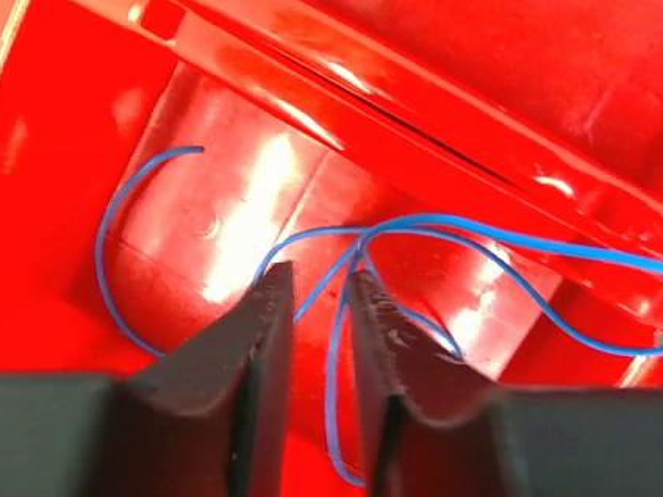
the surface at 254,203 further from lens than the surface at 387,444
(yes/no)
yes
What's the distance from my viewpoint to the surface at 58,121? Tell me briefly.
Estimated at 5.8 inches.
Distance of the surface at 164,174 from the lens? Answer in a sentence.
It's roughly 7.7 inches from the lens.
